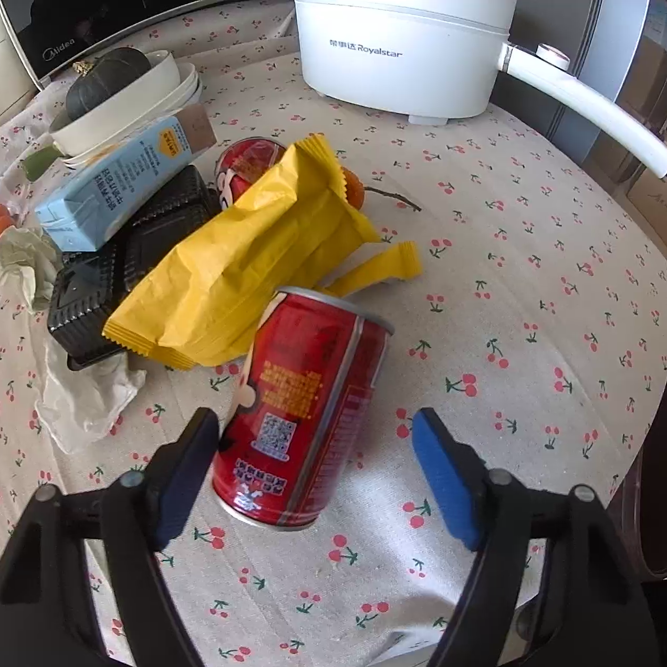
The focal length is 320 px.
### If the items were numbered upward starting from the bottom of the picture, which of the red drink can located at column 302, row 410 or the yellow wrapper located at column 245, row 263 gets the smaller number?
The red drink can

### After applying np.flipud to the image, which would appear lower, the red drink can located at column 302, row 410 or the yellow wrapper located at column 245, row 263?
The yellow wrapper

